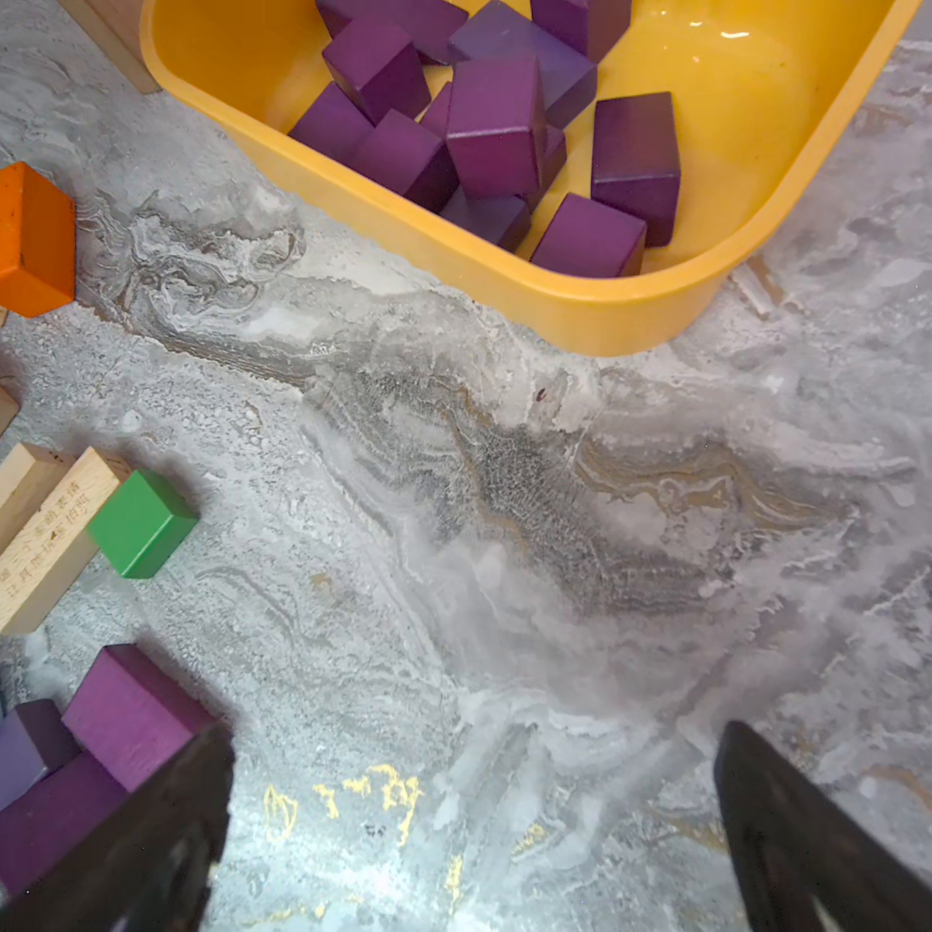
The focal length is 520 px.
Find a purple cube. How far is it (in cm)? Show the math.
Pixel: (638, 163)
Opposite edges: (592, 169), (680, 169)
Span in the image = 680 - 592 = 88 px
True span ≈ 2.9 cm
Distance from the camera = focal length * true span / span in the image = 520 * 2.9 / 88 = 17.1 cm
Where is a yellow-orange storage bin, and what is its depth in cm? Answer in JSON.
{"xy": [767, 69], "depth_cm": 20.0}
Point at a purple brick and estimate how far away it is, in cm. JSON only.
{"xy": [26, 749], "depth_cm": 19.6}
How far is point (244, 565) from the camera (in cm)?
21.0
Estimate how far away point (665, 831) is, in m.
0.158
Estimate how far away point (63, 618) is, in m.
0.223
